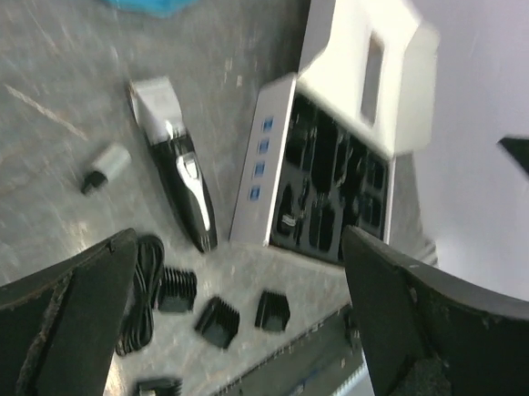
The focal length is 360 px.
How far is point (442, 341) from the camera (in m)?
0.074
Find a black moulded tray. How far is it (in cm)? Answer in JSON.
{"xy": [333, 178], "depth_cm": 49.0}
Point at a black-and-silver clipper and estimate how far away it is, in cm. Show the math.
Pixel: (153, 97)
Opposite edges: (147, 80), (205, 251)
Span in pixels = √((205 − 147)² + (251 − 80)²) = 181 px
Actual span ≈ 17.6 cm
Depth = focal length × actual span ÷ span in pixels = 360 × 17.6 ÷ 181 = 35.0 cm
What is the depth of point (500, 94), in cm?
69.8
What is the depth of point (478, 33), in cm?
70.7
